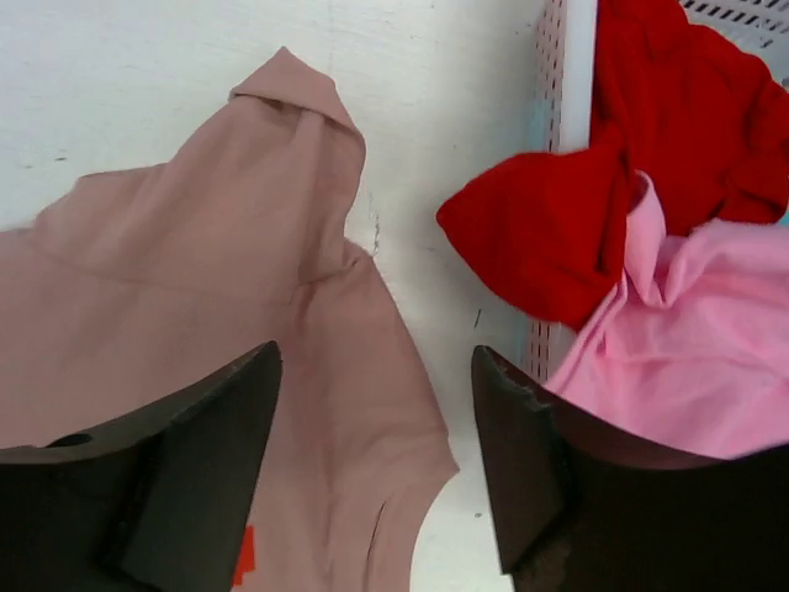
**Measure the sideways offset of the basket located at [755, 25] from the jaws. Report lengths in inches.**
Lining my fingers up with the basket located at [755, 25] takes a sideways move of 9.6 in right.

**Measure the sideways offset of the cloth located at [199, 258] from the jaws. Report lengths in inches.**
Lining my fingers up with the cloth located at [199, 258] takes a sideways move of 3.9 in left.

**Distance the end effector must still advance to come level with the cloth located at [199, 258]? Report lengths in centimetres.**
Ignoring sideways offset, the cloth located at [199, 258] is ahead of the fingertips along the gripper's pointing direction by 10.1 cm.

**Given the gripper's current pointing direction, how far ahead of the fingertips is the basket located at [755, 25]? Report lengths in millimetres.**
Counting only the direction the gripper points, the basket located at [755, 25] is ahead of the jaw tips by 264 mm.

